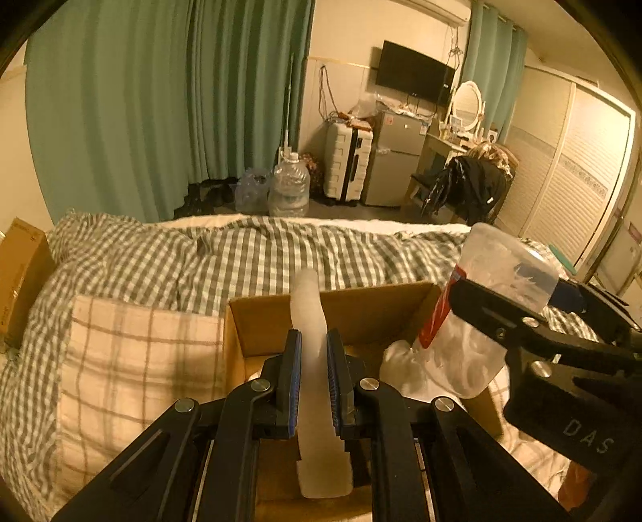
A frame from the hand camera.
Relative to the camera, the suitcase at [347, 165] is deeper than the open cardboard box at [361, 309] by 1401 millimetres.
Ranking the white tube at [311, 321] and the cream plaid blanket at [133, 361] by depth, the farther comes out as the cream plaid blanket.
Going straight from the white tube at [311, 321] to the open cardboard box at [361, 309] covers 127 millimetres.
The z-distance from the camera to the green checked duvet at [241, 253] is 359 millimetres.
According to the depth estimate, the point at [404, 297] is 253 millimetres from the camera.
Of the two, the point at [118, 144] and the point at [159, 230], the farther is the point at [118, 144].
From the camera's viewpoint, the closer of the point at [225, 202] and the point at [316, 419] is the point at [316, 419].
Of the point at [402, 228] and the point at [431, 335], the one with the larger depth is the point at [402, 228].
